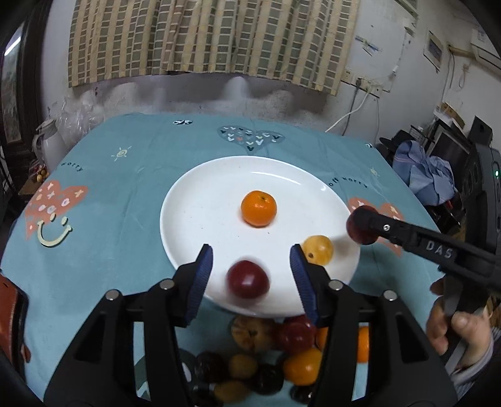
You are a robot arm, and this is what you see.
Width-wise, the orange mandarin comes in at 1.8 inches.
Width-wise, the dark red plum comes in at 1.5 inches.
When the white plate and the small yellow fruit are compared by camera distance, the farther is the white plate.
